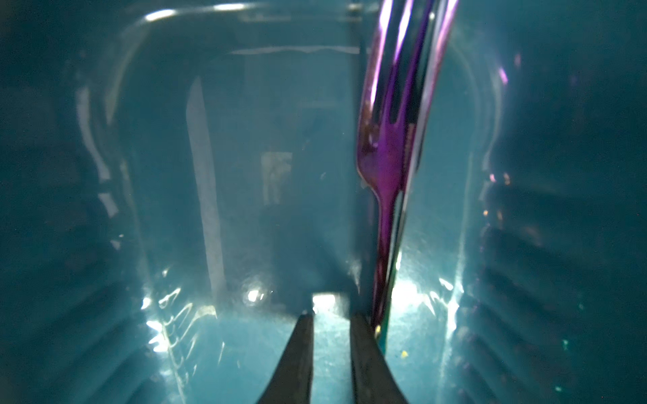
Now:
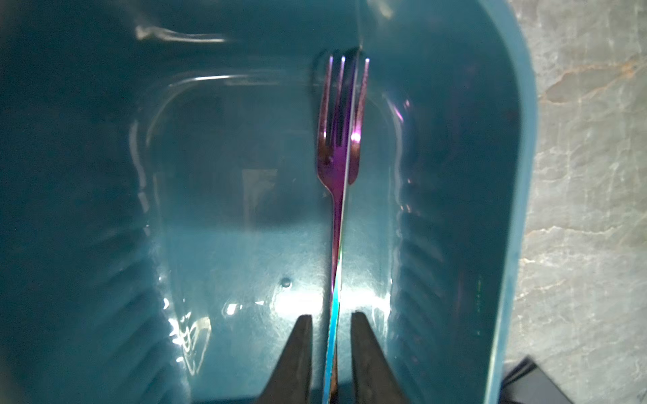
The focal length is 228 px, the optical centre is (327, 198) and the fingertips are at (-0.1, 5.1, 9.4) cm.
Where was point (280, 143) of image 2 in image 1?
[303, 116]
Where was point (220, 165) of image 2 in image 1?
[216, 149]
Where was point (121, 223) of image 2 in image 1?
[74, 235]
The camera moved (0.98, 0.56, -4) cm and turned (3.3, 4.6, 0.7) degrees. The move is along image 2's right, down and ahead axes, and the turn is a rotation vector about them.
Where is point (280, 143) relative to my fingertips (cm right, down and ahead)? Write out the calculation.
In image 1: (303, 116)
Lens distortion: small
Corrected for the turn = (303, 116) rotated by (-3.3, -4.6, -0.7) degrees = (284, 130)
Shift in y = 130 - 143 = -13 px
Pixels from centre = 130 - 198 = -68 px
Depth = (focal length · move down - pixels from centre · move ahead) / shift = (228 · 0.56 - (-68) · (-4)) / (-13) = (127.68 - 272) / (-13) = -144.32 / (-13) = 11.1 cm
Right of the camera ≈ -2.3 cm
Down from the camera ≈ -2.5 cm
Offset = (right, down, depth) - fingertips = (-2.3, -2.5, 11.1) - (-0.1, 5.1, 9.4) = (-2.2, -7.6, 1.7) cm
Would the fingertips close on that exact spot? no
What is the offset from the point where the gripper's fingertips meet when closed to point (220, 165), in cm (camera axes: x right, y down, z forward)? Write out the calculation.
In image 1: (216, 149)
Lens distortion: small
Corrected for the turn = (216, 149) rotated by (-3.3, -4.6, -0.7) degrees = (193, 162)
Shift in x = 193 - 220 = -27 px
Pixels from centre = 193 - 327 = -134 px
Depth = (focal length · move right - pixels from centre · move ahead) / shift = (228 · 0.98 - (-134) · (-4)) / (-27) = (223.44 - 536) / (-27) = -312.56 / (-27) = 11.6 cm
Right of the camera = (x - centre x) · depth / focal length = (220 - 327) · 11.6 / 228 = -5.4 cm
Down from the camera = (y - centre y) · depth / focal length = (165 - 198) · 11.6 / 228 = -1.7 cm
Offset = (right, down, depth) - fingertips = (-5.4, -1.7, 11.6) - (-0.1, 5.1, 9.4) = (-5.3, -6.8, 2.2) cm
Would the fingertips close on that exact spot? no
